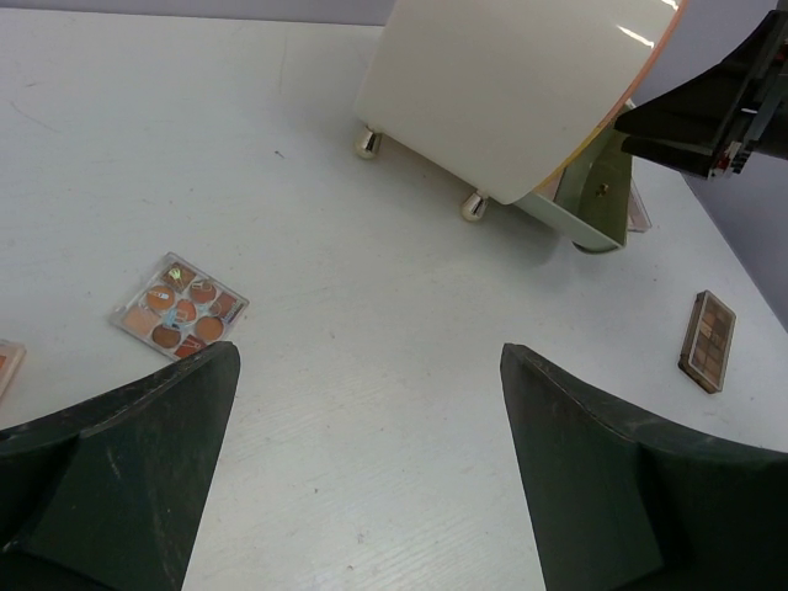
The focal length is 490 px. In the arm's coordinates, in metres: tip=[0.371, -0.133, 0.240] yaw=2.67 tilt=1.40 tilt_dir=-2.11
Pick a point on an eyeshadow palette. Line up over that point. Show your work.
Eyeshadow palette: pixel (185, 310)
Going straight down, the gripper lands at: (254, 468)
Error right in the image ≈ -0.065 m
Error up in the image ≈ 0.104 m
Image right, in the arm's axes = (cos(yaw), sin(yaw)) = (cos(2.67), sin(2.67)) = (-0.891, 0.454)
Image up, in the arm's axes = (-sin(yaw), cos(yaw)) = (-0.454, -0.891)
Move = error right × image right + error up × image up = -0.065 × (-0.891, 0.454) + 0.104 × (-0.454, -0.891) = (0.011, -0.122) m
Goal = tip + move = (0.371, -0.133) + (0.011, -0.122) = (0.382, -0.255) m
Distance to move = √(0.011² + (-0.122)²) = 0.122 m
Lined up before the move (within 0.02 m)? 0.122 ≥ 0.02, so no
